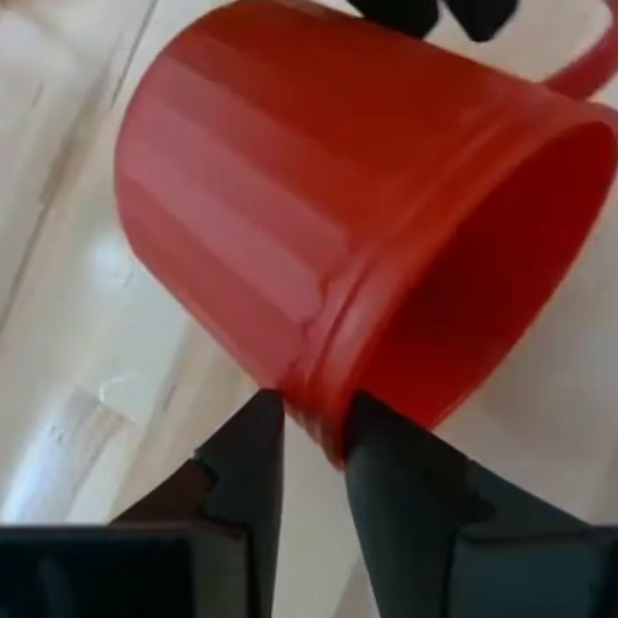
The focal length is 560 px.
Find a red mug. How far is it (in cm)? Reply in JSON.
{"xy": [366, 181], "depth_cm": 9.3}
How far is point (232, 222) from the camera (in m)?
0.11
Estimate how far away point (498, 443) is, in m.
0.15
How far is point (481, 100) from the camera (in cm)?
9.5
